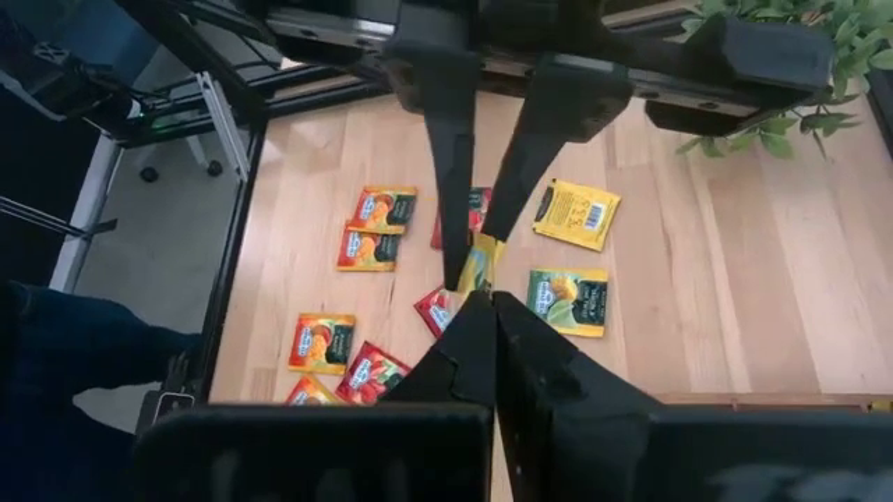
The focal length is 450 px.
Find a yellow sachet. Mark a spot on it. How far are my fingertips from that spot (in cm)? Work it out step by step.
Where the fingertips would meet: at (488, 325), depth ≈ 10.9 cm
Yellow sachet: at (578, 208), depth ≈ 47.1 cm
Ahead = object depth - fingertip depth = 47.1 - 10.9 = 36.2 cm
Right of the fingertips ≈ 12.9 cm
Down from the fingertips ≈ -6.0 cm
Distance = sqrt(ahead^2 + right^2 + down^2) = sqrt(36.2^2 + 12.9^2 + (-6.0)^2) = 38.9 cm
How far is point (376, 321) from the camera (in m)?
0.50
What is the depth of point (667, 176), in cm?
45.9
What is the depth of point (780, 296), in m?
0.39
